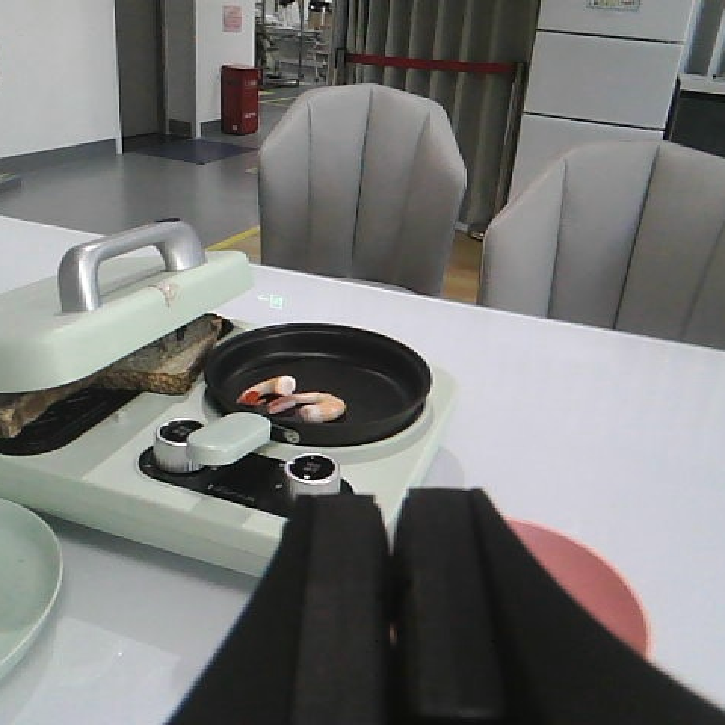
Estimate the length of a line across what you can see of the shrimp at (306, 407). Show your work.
True span ≈ 5.3 cm
Edge pixels: (268, 407), (345, 407)
Span in pixels = 345 − 268 = 77 px
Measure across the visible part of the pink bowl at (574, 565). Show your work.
True span ≈ 8.6 cm
Edge pixels: (529, 522), (648, 634)
Span in pixels = √((648 − 529)² + (634 − 522)²) = 163 px
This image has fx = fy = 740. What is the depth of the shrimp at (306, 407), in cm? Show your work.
Distance = focal length × true span / span in pixels = 740 × 5.3 / 77 = 50.9 cm
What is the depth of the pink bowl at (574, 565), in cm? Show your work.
Distance = focal length × true span / span in pixels = 740 × 8.6 / 163 = 39.0 cm
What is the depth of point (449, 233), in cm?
172.5
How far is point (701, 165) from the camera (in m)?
1.246
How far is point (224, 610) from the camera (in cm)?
42.3
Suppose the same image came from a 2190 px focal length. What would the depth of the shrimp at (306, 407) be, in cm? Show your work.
Distance = focal length × true span / span in pixels = 2190 × 5.3 / 77 = 150.7 cm
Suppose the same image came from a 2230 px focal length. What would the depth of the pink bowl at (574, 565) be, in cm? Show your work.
Distance = focal length × true span / span in pixels = 2230 × 8.6 / 163 = 117.7 cm
